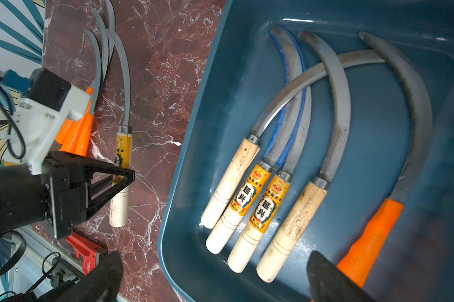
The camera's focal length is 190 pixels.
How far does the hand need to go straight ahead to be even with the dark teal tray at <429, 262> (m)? 0.04 m
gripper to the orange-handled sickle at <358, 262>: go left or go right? right
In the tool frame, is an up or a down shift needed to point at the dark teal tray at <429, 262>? down
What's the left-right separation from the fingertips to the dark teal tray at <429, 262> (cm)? right by 19 cm
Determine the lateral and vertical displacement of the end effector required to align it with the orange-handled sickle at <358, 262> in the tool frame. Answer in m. right by 0.15 m and down by 0.10 m
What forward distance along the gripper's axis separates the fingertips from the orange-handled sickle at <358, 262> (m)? 0.07 m
